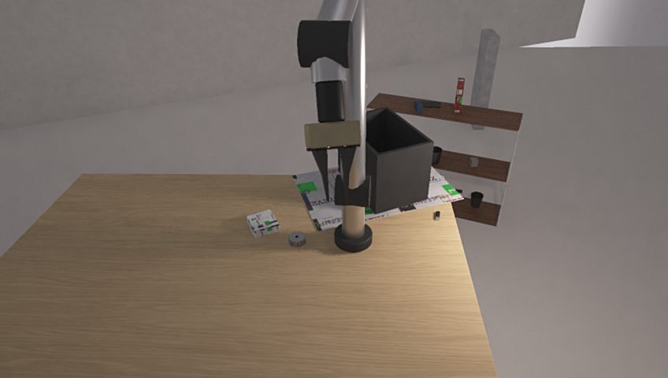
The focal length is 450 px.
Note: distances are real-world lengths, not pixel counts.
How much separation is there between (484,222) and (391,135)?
4.477ft

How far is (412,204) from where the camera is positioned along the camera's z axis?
1496 mm

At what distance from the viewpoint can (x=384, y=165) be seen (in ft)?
4.469

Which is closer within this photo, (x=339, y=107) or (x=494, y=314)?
(x=339, y=107)

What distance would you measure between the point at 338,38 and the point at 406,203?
2.564 ft

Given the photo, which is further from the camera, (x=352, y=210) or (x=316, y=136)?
(x=352, y=210)

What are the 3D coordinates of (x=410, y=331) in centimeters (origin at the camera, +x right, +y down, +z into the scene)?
(18.5, 34.2, 107.6)

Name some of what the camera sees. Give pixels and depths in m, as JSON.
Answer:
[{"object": "gear", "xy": [297, 239], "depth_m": 1.337}, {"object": "box", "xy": [262, 224], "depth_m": 1.388}]

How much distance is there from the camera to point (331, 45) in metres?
0.818

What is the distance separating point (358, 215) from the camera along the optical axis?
126.4cm

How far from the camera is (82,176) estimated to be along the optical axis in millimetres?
1707

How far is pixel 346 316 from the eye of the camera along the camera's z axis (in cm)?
111.8

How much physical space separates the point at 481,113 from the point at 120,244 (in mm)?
1965

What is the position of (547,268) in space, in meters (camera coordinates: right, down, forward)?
(1.148, 0.425, 2.397)

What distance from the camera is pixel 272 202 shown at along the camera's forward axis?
1.531 meters

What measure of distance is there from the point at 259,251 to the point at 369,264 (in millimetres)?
330

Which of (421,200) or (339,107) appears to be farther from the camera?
(421,200)

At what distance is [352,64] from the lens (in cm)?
102.9
